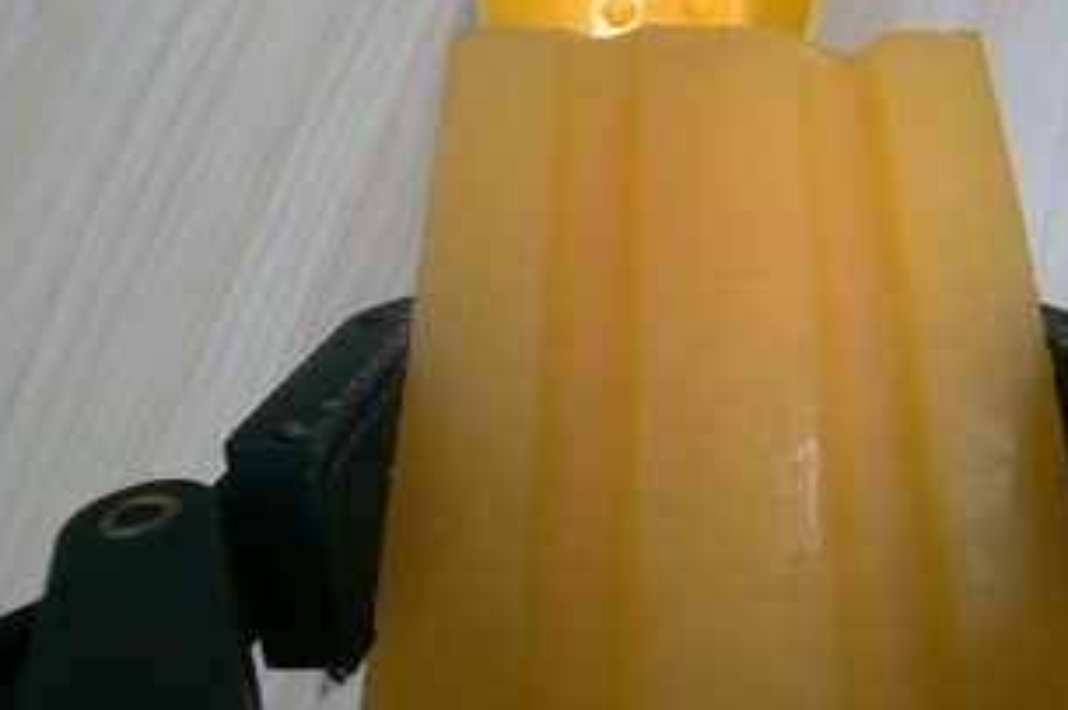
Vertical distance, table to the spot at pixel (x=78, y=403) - 0 centimeters.
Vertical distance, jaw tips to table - 9 centimeters.
